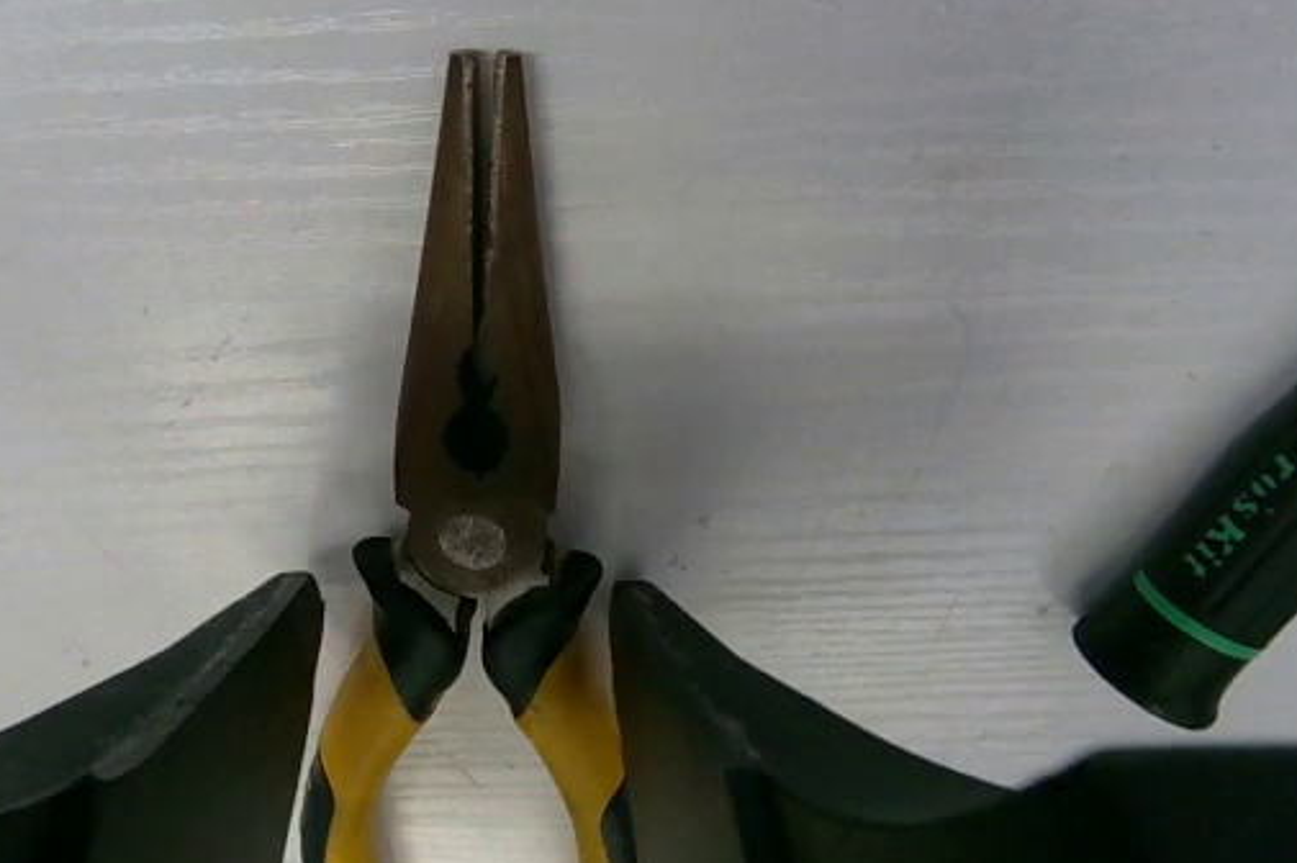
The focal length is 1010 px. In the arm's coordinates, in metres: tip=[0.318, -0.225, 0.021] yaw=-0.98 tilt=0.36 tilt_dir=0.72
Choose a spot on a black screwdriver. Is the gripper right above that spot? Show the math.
Black screwdriver: at (1231, 574)
Spot straight below the gripper: (466, 598)
Gap right in the picture ≈ 0.095 m
Gap up in the picture ≈ 0.019 m
Picture right, in the arm's axes = (cos(yaw), sin(yaw)) = (cos(-0.98), sin(-0.98)) = (0.557, -0.830)
Picture up, in the arm's axes = (-sin(yaw), cos(yaw)) = (0.830, 0.557)
Move = gap right × picture right + gap up × picture up = 0.095 × (0.557, -0.830) + 0.019 × (0.830, 0.557) = (0.069, -0.068) m
Target = tip + move = (0.318, -0.225) + (0.069, -0.068) = (0.387, -0.293) m
Distance to move = √(0.069² + (-0.068)²) = 0.097 m
Lined up (within 0.02 m)? 0.097 ≥ 0.02, so no
